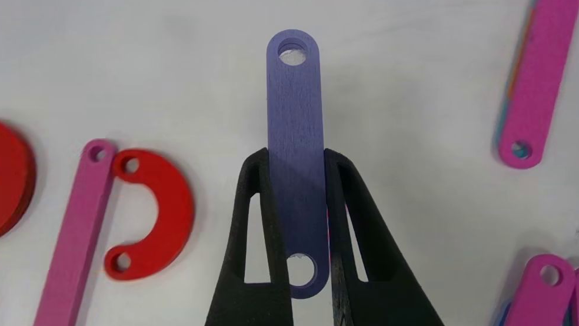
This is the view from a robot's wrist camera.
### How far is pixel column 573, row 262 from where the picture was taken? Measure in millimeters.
185

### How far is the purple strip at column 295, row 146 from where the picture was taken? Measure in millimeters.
124

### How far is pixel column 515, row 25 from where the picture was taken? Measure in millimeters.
220

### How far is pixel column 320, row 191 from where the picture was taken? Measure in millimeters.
122

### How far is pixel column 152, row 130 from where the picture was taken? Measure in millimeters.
209

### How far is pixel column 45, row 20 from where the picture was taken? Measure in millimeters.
230

